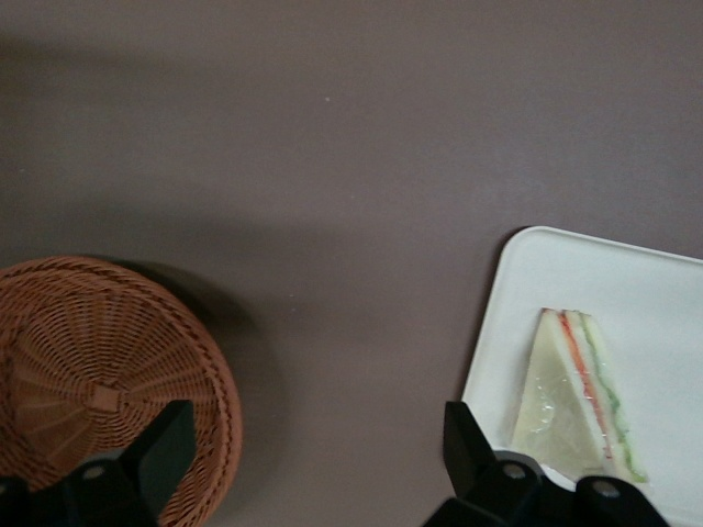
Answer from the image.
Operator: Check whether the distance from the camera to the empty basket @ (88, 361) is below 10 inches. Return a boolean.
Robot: false
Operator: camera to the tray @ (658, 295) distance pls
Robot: approximately 15.4 inches
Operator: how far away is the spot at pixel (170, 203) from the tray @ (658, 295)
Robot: approximately 18.2 inches
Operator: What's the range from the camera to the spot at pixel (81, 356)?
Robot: approximately 16.2 inches
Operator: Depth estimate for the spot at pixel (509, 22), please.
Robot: approximately 14.3 inches
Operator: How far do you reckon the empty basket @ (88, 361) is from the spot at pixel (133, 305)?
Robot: approximately 2.9 inches
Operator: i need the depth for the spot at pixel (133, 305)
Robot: approximately 16.0 inches
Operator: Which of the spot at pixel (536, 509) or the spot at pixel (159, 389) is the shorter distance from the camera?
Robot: the spot at pixel (536, 509)
